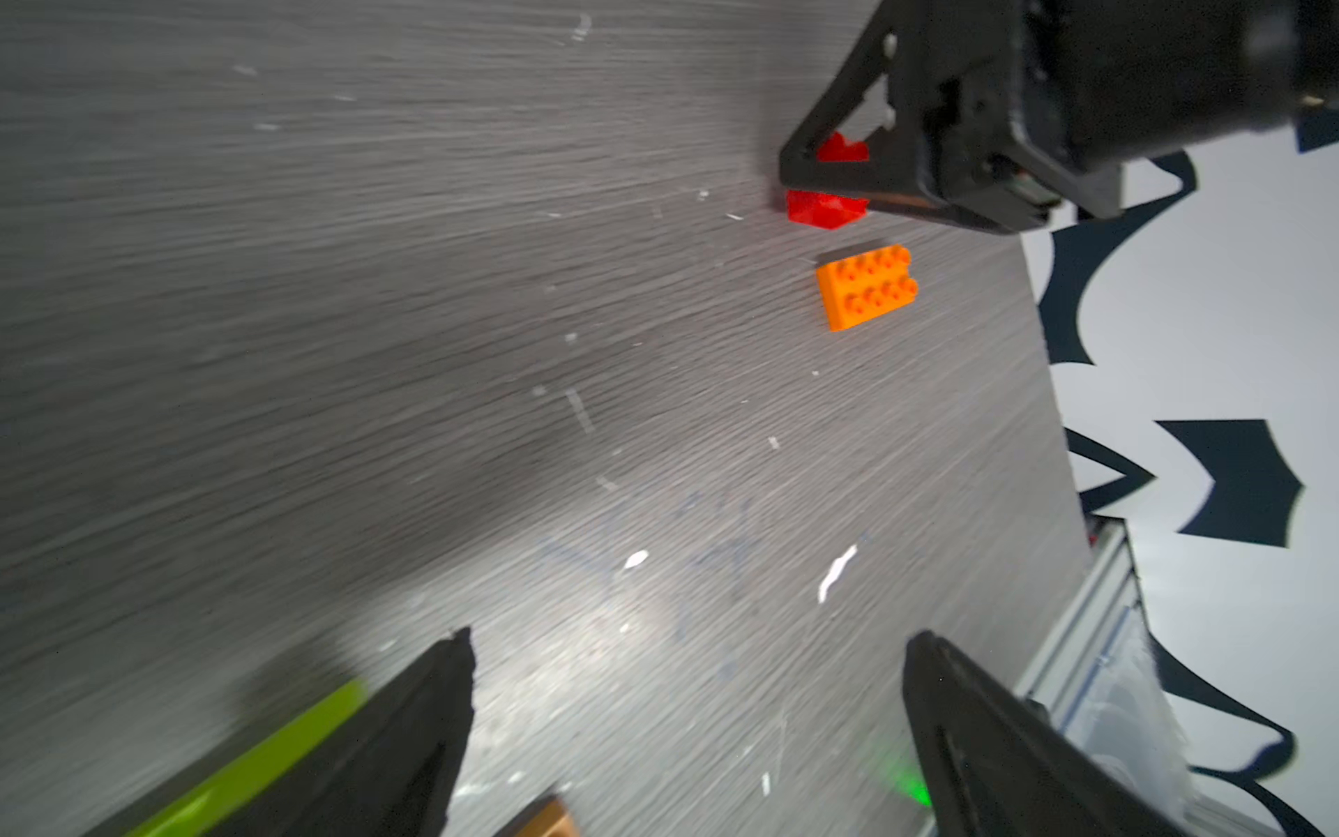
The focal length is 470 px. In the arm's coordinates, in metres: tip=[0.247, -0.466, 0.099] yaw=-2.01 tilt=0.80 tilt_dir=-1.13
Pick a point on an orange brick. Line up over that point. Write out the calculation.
Orange brick: at (867, 286)
Spot straight below the gripper: (555, 588)
Offset right in the image: about 0.154 m
Offset up in the image: about 0.123 m
Image right, in the arm's axes = (cos(yaw), sin(yaw)) = (cos(-2.01), sin(-2.01)) = (-0.425, -0.905)
Image up, in the arm's axes = (-sin(yaw), cos(yaw)) = (0.905, -0.425)
Move = offset right * image right + offset up * image up = 0.154 * (-0.425, -0.905) + 0.123 * (0.905, -0.425) = (0.046, -0.192) m
Goal = tip + move = (0.247, -0.466) + (0.046, -0.192) = (0.293, -0.658) m
Length of the move = sqrt(0.046^2 + (-0.192)^2) = 0.197 m
Already lined up (within 0.02 m)? 0.197 >= 0.02, so no
